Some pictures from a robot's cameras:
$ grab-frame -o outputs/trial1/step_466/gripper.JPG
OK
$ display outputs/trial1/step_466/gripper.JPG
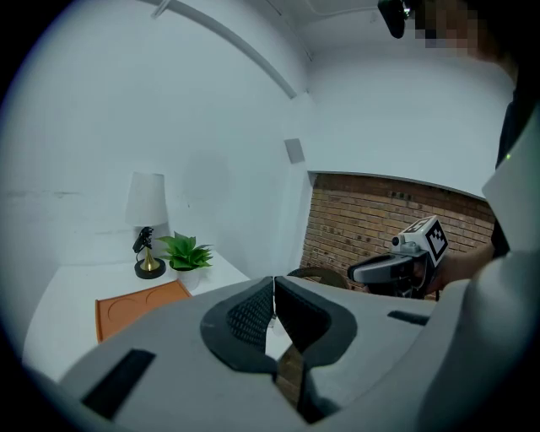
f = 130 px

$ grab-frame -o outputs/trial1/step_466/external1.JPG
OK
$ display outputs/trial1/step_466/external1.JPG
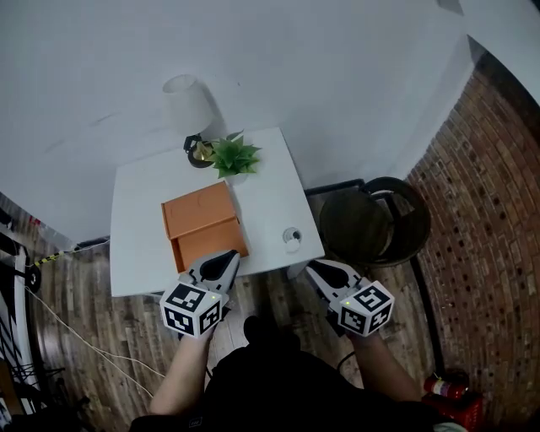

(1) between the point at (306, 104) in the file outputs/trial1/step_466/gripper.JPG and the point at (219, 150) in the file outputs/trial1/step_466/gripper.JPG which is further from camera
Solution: The point at (306, 104) in the file outputs/trial1/step_466/gripper.JPG.
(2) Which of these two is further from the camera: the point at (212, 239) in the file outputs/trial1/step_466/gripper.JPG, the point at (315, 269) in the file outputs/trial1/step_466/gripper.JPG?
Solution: I'd go with the point at (315, 269) in the file outputs/trial1/step_466/gripper.JPG.
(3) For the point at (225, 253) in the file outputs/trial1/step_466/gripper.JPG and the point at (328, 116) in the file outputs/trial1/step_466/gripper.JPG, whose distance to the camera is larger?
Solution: The farther one is the point at (328, 116) in the file outputs/trial1/step_466/gripper.JPG.
